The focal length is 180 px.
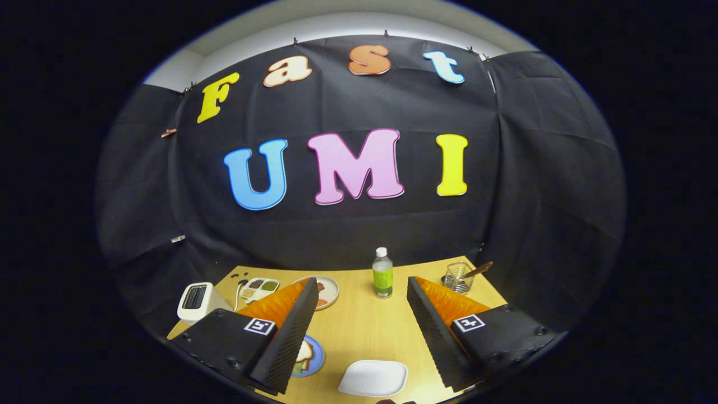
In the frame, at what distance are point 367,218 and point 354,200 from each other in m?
0.10

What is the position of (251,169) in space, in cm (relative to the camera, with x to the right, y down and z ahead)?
(-49.2, -19.9, 67.8)

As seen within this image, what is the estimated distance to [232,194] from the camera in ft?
2.30

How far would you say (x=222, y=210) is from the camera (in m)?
0.72

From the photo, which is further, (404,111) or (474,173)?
(474,173)

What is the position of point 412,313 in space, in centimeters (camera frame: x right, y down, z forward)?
(14.8, 36.4, 46.1)

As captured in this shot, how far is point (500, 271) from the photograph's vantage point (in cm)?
74.6

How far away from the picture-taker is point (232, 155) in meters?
0.65

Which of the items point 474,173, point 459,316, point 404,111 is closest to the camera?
point 459,316

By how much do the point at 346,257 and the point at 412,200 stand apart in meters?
0.40

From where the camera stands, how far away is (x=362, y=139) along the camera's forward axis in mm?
669

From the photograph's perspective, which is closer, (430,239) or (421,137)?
(421,137)

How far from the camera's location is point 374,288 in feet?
1.80

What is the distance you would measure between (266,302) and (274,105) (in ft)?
2.81

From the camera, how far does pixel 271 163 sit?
2.209 ft

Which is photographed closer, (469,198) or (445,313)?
(445,313)

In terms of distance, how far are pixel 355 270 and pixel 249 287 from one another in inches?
18.17

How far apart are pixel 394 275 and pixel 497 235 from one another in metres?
0.61

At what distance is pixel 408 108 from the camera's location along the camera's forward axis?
64.1cm

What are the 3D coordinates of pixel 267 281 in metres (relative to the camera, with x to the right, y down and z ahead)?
(-0.401, 0.342, 0.635)

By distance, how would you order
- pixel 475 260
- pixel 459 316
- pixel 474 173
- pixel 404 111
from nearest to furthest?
pixel 459 316
pixel 404 111
pixel 474 173
pixel 475 260

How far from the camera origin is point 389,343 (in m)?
0.36

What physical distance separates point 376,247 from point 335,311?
0.37 metres
